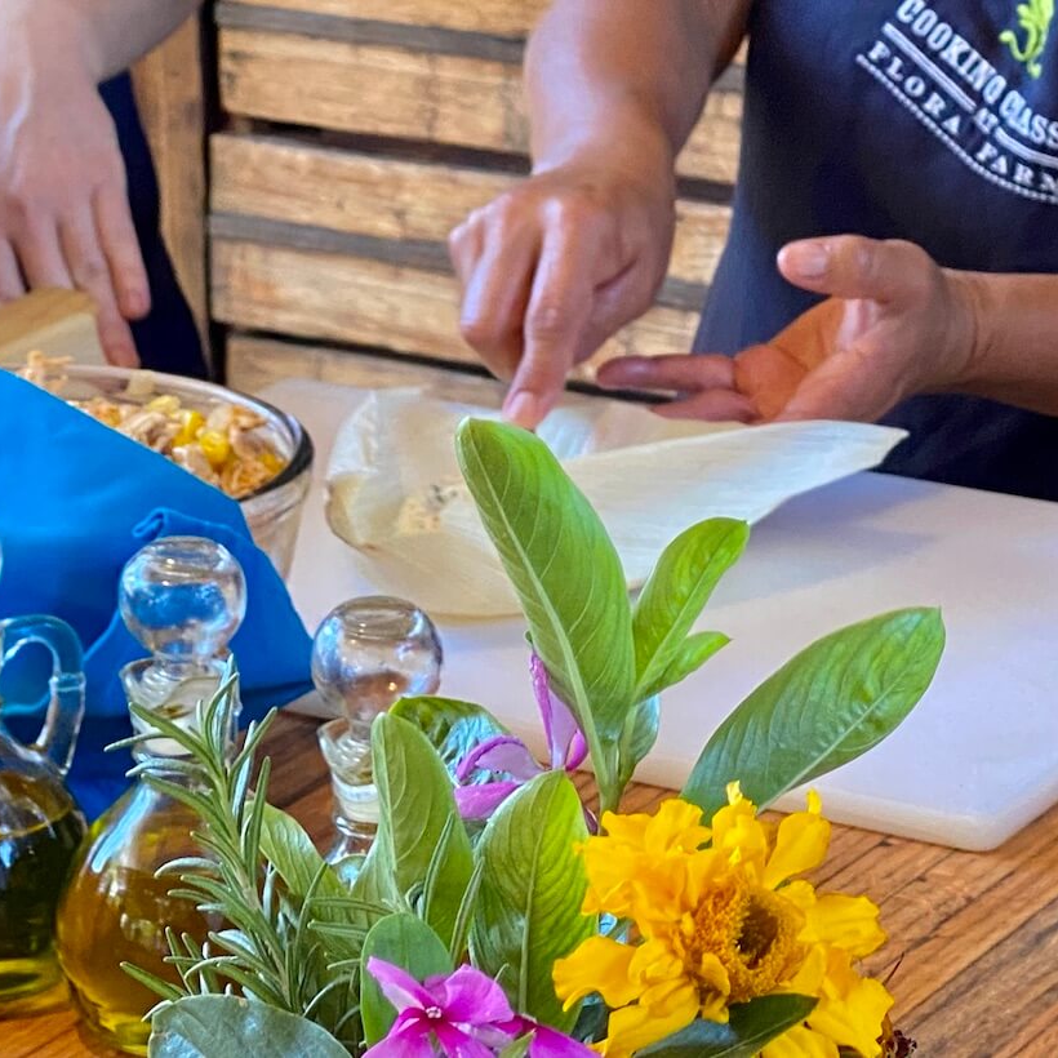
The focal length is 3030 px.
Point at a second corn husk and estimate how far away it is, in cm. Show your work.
Pixel: (600, 458)
Opposite edges: (325, 510), (902, 435)
Span in pixels = sqrt((902 - 325)^2 + (510 - 435)^2) = 582 px
Physical span ≈ 25.5 cm
Depth = focal length * physical span / span in pixels = 3030 * 25.5 / 582 = 132.8 cm
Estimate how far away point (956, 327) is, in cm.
146.1
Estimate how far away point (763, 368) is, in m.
1.492
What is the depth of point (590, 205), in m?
1.476
